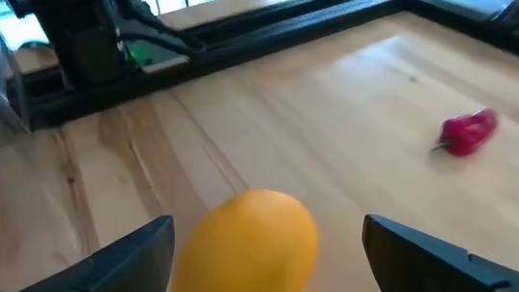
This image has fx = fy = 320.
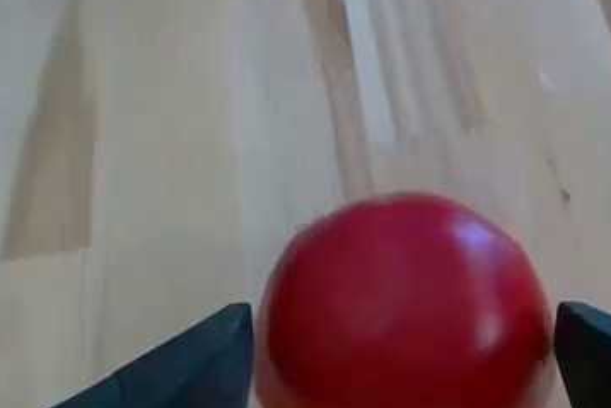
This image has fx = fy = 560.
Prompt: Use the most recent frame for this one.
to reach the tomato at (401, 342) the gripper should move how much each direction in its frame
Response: 0.003 meters left, then 0.000 meters down, then 0.005 meters back.

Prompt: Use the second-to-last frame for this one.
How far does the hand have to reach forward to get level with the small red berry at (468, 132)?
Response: 0.117 meters.

